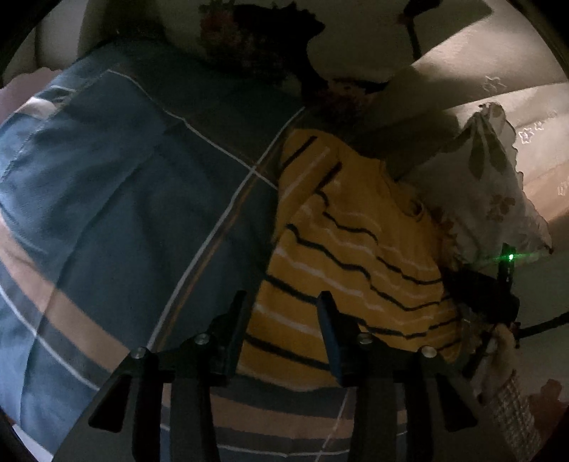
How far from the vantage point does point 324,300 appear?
0.11 m

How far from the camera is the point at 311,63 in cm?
18.2

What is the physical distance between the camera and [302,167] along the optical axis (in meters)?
0.20

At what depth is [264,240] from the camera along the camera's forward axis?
6.74 inches

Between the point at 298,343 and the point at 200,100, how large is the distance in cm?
23.7

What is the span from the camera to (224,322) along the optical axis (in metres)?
0.09

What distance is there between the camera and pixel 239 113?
0.20 meters

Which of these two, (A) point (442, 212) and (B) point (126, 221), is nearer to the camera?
(B) point (126, 221)

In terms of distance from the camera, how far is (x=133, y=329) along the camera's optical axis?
0.338ft

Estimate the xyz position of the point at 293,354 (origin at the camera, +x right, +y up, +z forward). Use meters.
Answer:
(0.005, -0.081, 0.138)

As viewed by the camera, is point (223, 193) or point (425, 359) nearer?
point (425, 359)

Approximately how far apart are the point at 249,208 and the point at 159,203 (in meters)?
0.07

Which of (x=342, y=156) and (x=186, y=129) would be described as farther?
(x=342, y=156)

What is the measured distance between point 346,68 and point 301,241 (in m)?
0.20

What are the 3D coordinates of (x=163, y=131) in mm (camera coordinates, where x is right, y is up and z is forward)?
(-105, 91, 150)

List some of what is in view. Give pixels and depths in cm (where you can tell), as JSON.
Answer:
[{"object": "cream wall", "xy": [498, 71]}, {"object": "white floral pillow", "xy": [494, 199]}, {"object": "blue plaid bedsheet", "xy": [117, 213], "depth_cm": 11.8}, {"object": "dark floral cloth", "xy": [256, 39]}]

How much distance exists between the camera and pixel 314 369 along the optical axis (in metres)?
0.14
